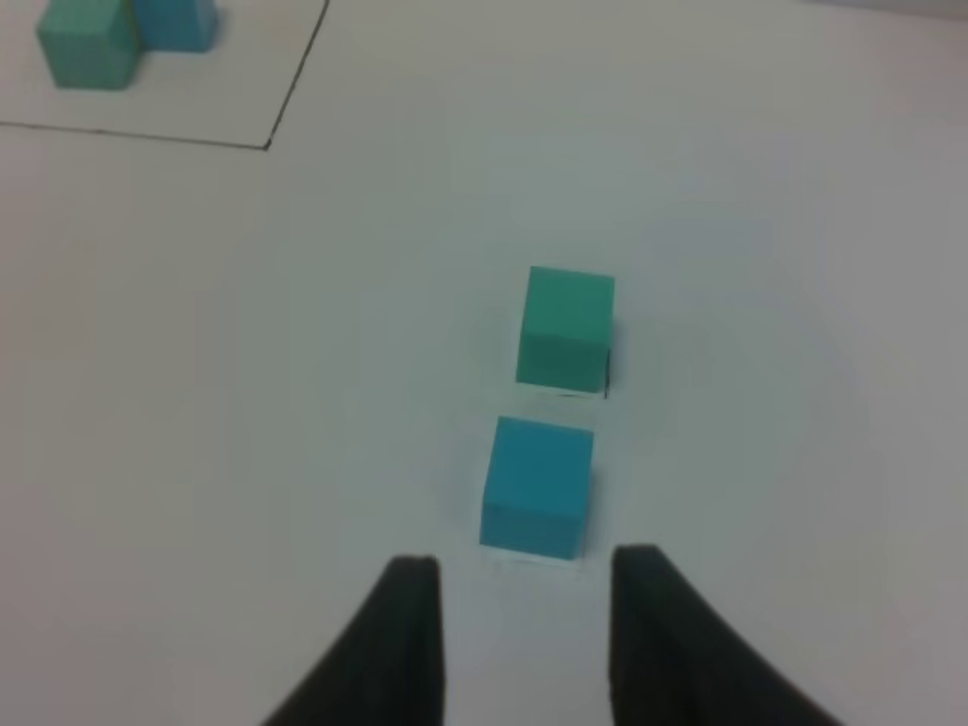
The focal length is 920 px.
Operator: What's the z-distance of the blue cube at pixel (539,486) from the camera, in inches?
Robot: 14.3 in
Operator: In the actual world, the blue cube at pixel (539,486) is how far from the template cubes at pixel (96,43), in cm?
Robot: 39.3 cm
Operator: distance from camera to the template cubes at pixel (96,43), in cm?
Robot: 55.0 cm
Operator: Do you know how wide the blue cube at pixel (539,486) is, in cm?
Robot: 4.0 cm
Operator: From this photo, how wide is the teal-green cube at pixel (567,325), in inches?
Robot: 1.6 in
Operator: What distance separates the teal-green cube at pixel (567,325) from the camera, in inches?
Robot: 16.3 in
